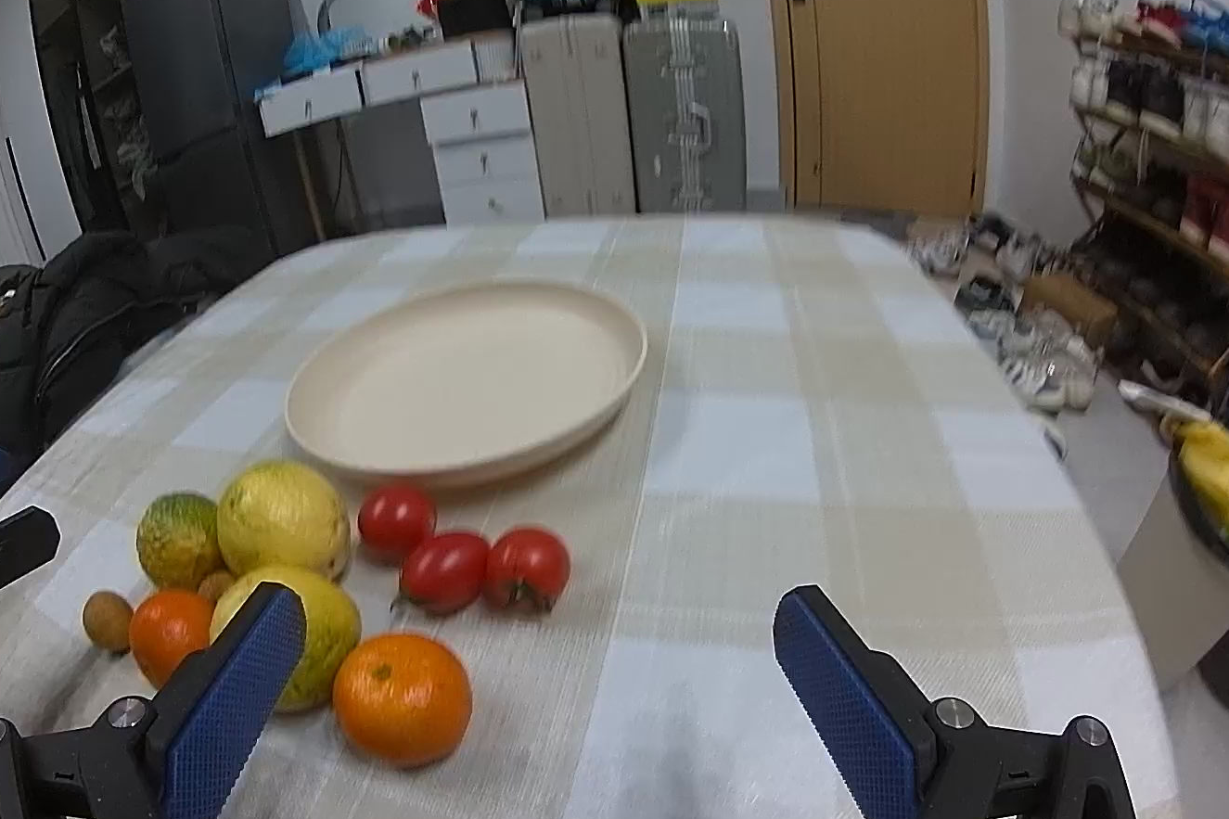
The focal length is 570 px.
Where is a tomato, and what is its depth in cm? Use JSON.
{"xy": [525, 561], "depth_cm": 19.7}
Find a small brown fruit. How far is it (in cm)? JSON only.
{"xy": [108, 615], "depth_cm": 19.5}
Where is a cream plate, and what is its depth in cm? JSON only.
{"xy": [464, 385], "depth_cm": 34.2}
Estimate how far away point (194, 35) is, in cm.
160.4
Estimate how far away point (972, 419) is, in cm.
25.6
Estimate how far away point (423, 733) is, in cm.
14.8
